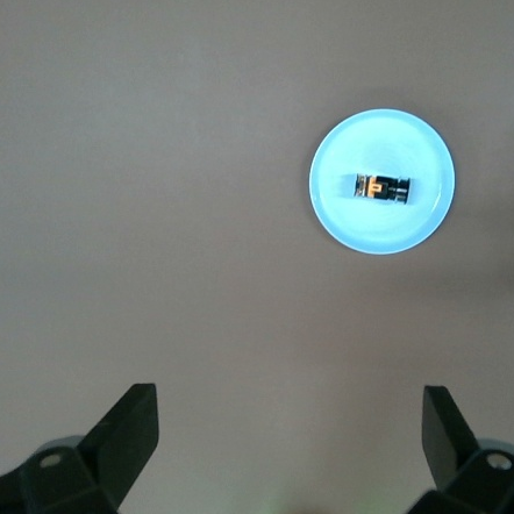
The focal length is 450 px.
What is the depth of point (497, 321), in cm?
62.5
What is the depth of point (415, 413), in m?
0.657
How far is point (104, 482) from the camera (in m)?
0.116
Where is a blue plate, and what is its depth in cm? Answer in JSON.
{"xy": [388, 142], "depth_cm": 58.3}
